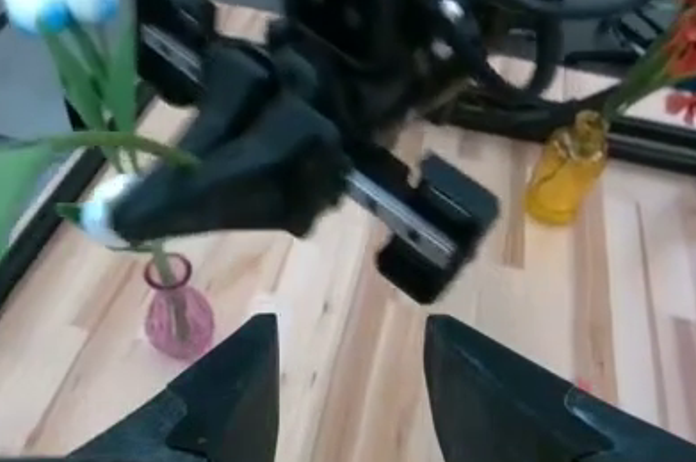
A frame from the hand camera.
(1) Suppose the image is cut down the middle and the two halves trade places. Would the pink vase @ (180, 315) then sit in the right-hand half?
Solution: yes
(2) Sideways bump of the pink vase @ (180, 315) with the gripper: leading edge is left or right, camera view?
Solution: left
